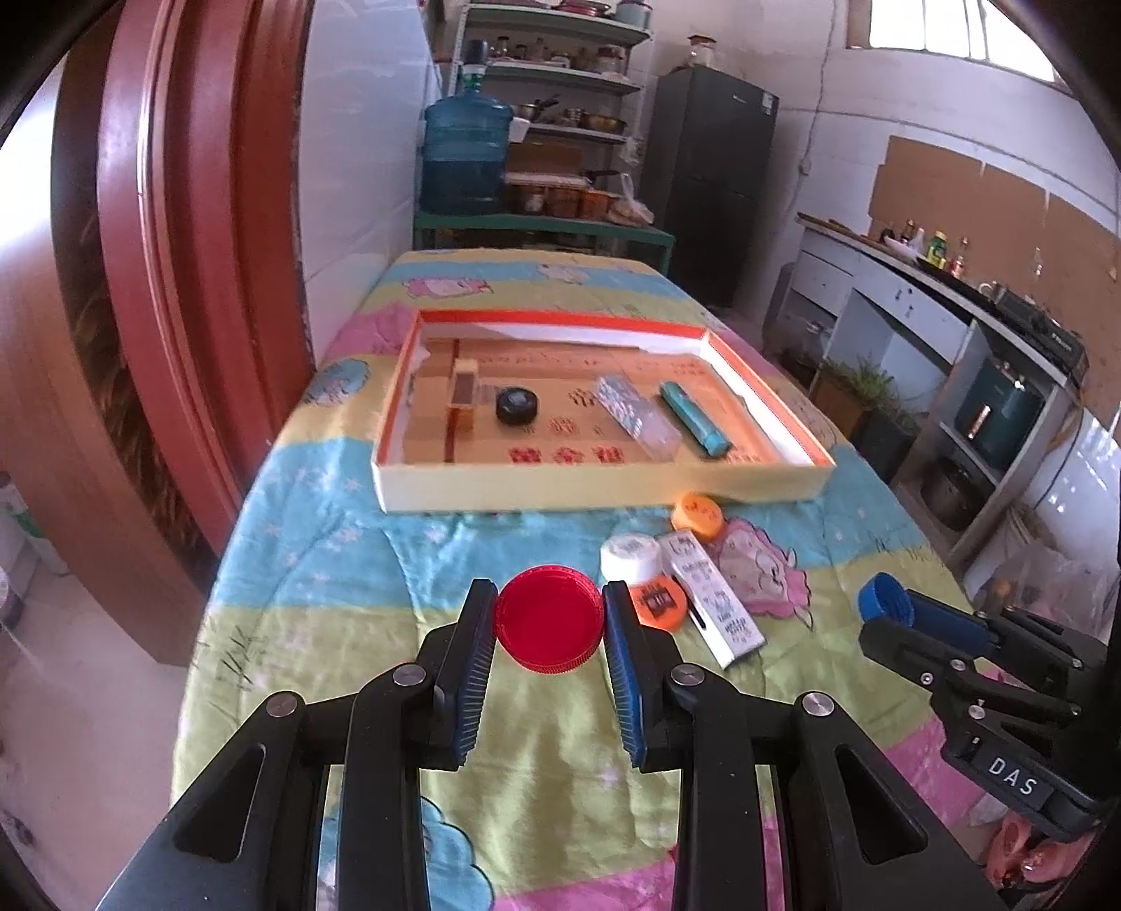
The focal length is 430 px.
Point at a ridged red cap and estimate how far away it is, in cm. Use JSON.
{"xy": [551, 608], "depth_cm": 12.0}
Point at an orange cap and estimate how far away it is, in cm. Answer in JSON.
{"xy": [694, 514], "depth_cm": 23.7}
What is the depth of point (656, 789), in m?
0.135
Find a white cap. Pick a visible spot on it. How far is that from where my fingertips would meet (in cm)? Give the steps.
Where the fingertips would meet: pixel (552, 592), depth ~ 13.1 cm
White cap: pixel (628, 558), depth ~ 20.1 cm
Forward = object depth - fingertip depth = 20.1 - 13.1 = 7.0 cm
Right of the fingertips ~ 3.6 cm
Down from the fingertips ~ 0.2 cm
Total distance = sqrt(forward**2 + right**2 + down**2) = sqrt(7.0**2 + 3.6**2 + 0.2**2) = 7.9 cm
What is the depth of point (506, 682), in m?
0.165
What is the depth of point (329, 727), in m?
0.061
